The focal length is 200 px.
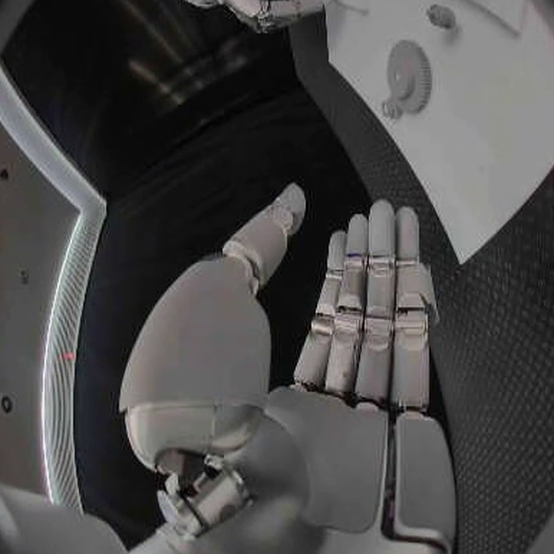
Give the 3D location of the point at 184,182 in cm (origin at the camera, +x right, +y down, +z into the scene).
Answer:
(-57.1, -46.0, 105.8)

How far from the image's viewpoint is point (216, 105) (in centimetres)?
109.1

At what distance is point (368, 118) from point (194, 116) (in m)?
1.33

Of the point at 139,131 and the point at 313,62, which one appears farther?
the point at 139,131

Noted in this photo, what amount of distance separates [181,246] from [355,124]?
2.835 ft

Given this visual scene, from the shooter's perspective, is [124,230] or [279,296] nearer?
[279,296]

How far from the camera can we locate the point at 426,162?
15.4 centimetres

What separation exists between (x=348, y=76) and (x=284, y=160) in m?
0.68

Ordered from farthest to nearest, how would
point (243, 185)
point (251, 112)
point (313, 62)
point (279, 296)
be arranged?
point (251, 112)
point (243, 185)
point (279, 296)
point (313, 62)

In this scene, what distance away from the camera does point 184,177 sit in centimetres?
108.0

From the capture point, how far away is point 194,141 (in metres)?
1.20

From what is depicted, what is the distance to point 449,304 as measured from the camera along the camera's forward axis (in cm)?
17.2

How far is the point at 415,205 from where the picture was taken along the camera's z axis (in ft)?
0.67

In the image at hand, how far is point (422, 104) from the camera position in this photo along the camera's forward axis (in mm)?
123

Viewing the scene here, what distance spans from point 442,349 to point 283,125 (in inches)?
44.95

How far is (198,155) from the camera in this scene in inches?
44.03

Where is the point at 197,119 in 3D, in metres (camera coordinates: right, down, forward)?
(-0.574, -0.890, 1.135)
